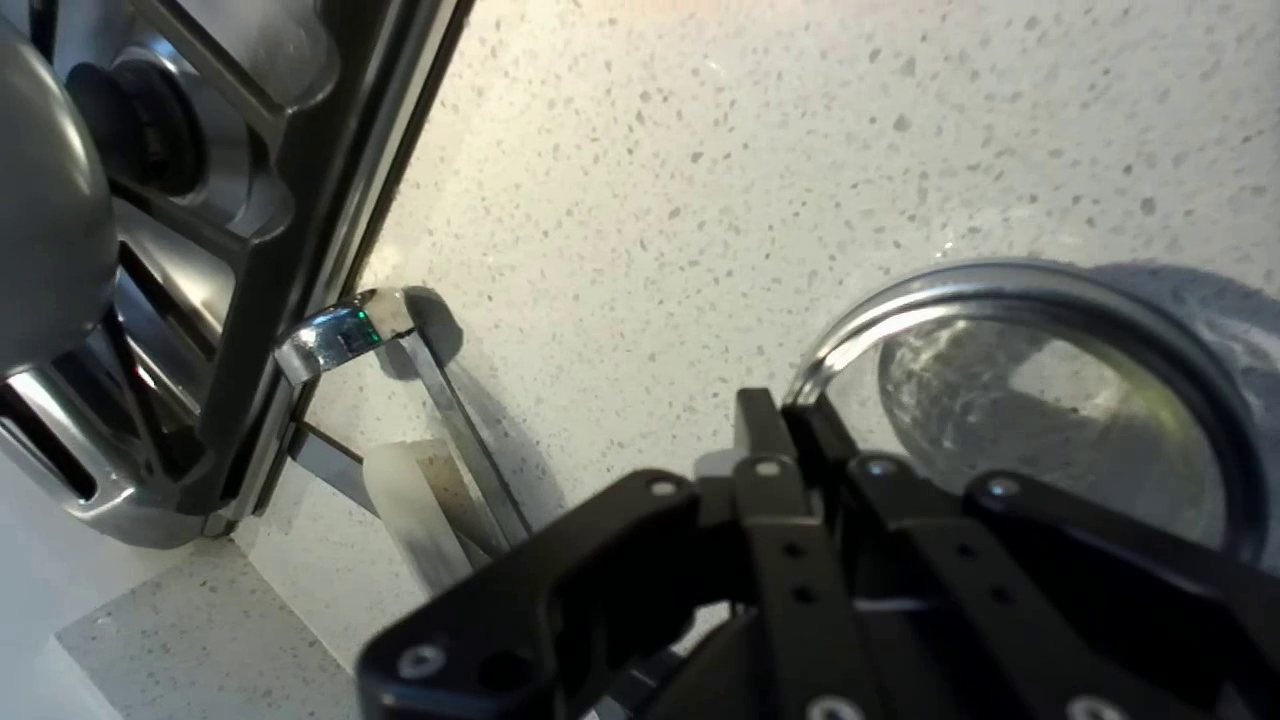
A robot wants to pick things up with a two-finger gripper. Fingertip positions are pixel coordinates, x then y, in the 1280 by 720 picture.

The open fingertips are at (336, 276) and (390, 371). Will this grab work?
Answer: Yes

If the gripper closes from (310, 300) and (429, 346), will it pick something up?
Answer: Yes

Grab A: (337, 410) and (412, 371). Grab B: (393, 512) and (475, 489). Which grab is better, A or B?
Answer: B

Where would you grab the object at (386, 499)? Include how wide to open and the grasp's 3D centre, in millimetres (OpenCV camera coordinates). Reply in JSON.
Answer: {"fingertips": [[377, 429], [480, 567]], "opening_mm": 83, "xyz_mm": [-104, 65, 354]}

